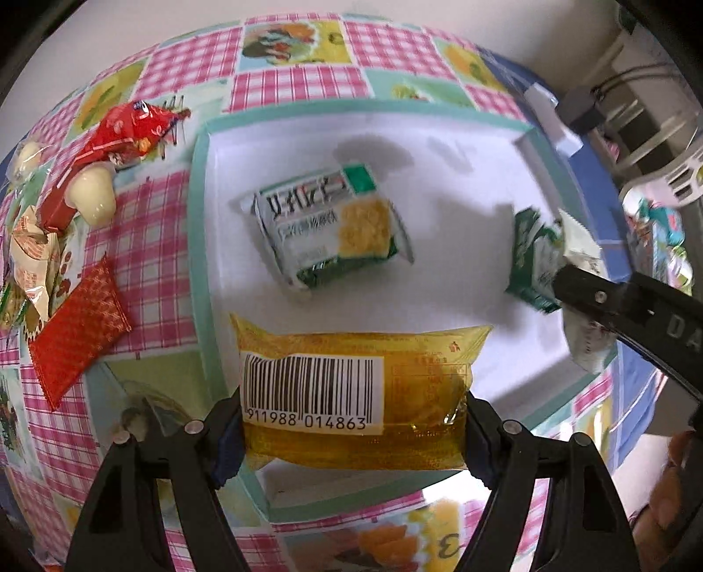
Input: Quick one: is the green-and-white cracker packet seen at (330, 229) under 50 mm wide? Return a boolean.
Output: false
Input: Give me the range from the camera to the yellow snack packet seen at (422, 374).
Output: 85 mm
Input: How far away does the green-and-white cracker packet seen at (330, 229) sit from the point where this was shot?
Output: 125 mm
